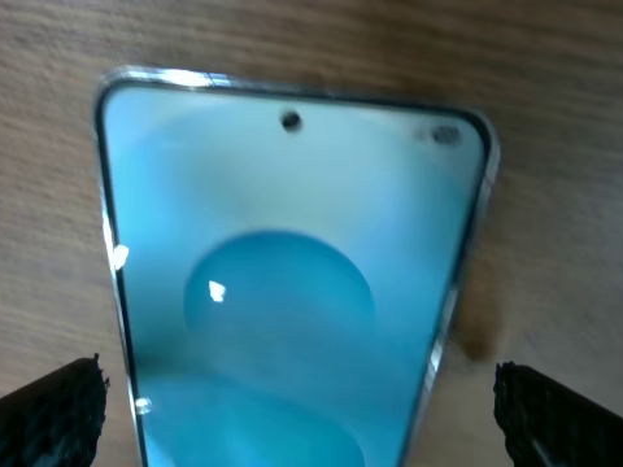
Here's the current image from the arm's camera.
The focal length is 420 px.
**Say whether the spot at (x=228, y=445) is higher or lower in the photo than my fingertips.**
lower

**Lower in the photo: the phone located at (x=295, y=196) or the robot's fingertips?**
the robot's fingertips

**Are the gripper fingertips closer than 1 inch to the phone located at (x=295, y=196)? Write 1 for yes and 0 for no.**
0

